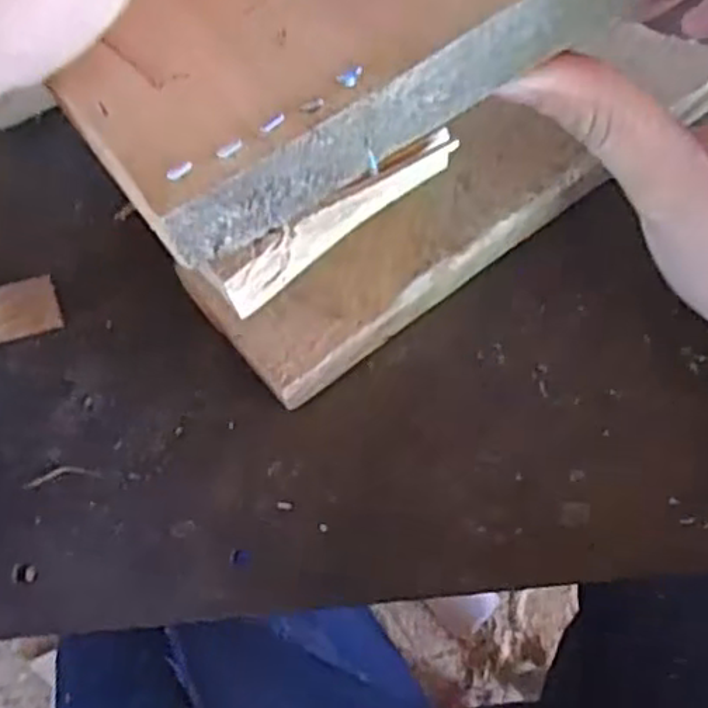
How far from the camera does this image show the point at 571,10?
215 millimetres

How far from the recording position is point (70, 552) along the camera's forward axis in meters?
0.291

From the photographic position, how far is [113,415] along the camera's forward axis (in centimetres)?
30.2

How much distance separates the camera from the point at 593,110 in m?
0.227

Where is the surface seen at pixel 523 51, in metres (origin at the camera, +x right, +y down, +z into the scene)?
(0.042, -0.074, 0.215)

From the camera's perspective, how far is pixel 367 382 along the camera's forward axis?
11.61 inches

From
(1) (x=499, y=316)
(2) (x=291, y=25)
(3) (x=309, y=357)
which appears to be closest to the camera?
(2) (x=291, y=25)

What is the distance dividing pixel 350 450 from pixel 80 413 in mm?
94

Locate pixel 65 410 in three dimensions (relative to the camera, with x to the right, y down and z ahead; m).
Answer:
(-0.099, 0.020, 0.303)

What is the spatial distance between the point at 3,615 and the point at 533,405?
0.186 m

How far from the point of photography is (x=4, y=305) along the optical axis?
0.971ft

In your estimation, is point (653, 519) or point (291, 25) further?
point (653, 519)

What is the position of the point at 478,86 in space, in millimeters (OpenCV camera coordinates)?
(31, -66, 216)

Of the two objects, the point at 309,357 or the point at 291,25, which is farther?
the point at 309,357

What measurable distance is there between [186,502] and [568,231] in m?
0.161

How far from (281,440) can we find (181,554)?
49 mm

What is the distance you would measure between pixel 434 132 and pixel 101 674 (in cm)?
37.4

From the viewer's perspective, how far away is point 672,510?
0.283m

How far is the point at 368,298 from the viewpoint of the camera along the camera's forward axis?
0.904 feet

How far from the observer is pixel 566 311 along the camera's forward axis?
302 millimetres

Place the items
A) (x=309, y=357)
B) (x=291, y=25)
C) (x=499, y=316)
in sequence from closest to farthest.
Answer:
(x=291, y=25)
(x=309, y=357)
(x=499, y=316)
